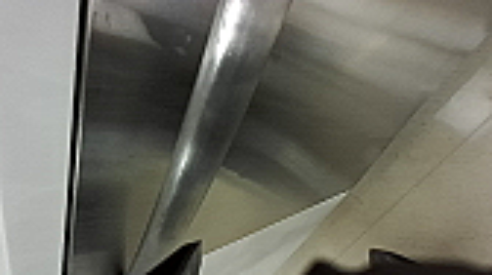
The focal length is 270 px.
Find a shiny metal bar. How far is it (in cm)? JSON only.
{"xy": [247, 19], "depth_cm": 13.7}
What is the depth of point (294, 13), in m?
0.187
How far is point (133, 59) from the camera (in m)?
0.156
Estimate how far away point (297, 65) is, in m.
0.243
